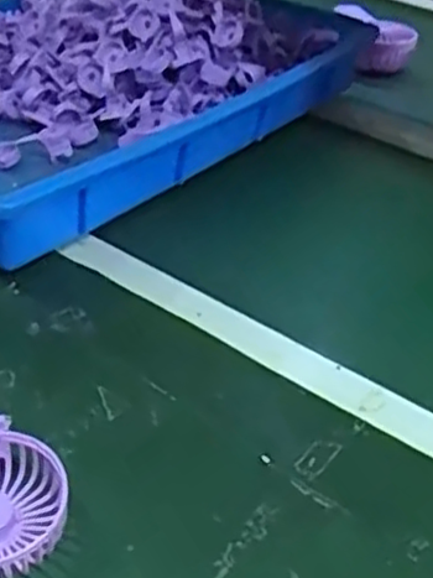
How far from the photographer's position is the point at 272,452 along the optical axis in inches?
20.03

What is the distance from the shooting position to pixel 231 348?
23.26 inches

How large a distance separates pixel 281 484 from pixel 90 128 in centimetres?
44.2

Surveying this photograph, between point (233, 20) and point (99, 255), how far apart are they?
0.294 meters

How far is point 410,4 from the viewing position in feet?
3.798

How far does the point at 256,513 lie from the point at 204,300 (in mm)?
201

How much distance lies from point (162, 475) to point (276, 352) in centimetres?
14.3

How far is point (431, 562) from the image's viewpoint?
44.8 centimetres

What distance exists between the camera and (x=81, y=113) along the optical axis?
31.34 inches

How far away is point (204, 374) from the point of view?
0.563m

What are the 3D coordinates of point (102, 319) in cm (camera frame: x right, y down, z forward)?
(-8.6, 2.3, 59.9)

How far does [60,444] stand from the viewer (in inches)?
19.75

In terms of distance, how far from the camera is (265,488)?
1.594ft

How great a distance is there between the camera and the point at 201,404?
21.23 inches

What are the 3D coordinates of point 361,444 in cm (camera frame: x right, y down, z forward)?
(9.1, 9.9, 51.4)

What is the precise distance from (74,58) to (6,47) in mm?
100

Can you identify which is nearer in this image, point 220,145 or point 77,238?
point 77,238

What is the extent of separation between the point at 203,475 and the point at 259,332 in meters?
0.144

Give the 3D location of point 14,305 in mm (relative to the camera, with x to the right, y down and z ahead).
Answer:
(-153, 12, 603)

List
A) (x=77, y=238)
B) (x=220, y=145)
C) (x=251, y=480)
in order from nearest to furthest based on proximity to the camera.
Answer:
(x=251, y=480) → (x=77, y=238) → (x=220, y=145)

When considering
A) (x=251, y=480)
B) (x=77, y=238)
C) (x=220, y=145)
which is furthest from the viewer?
(x=220, y=145)

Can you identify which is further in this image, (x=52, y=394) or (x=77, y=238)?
(x=77, y=238)
